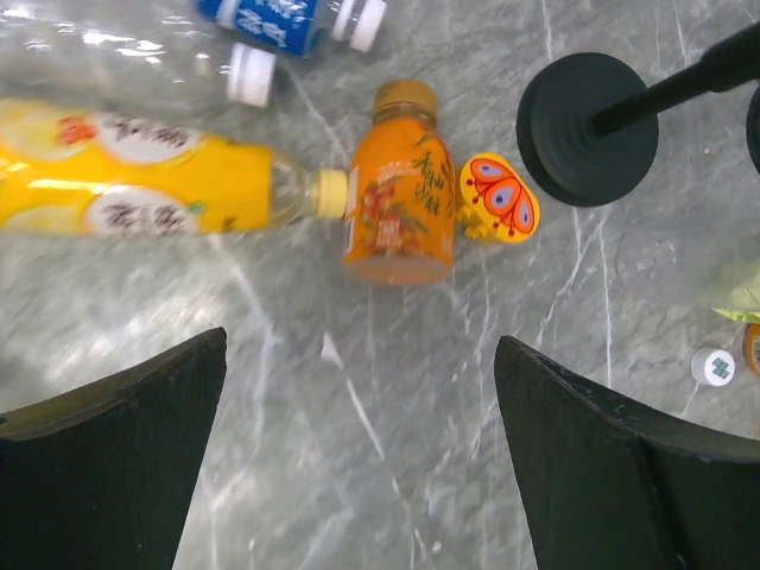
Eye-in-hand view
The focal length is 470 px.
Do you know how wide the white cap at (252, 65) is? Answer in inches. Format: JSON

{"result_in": 0.9}

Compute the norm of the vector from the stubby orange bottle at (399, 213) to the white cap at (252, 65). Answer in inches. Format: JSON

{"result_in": 4.5}

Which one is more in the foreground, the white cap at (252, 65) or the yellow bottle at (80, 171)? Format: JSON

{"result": "yellow bottle"}

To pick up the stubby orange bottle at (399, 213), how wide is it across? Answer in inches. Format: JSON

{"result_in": 2.3}

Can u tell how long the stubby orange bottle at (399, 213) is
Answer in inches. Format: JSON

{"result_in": 4.8}

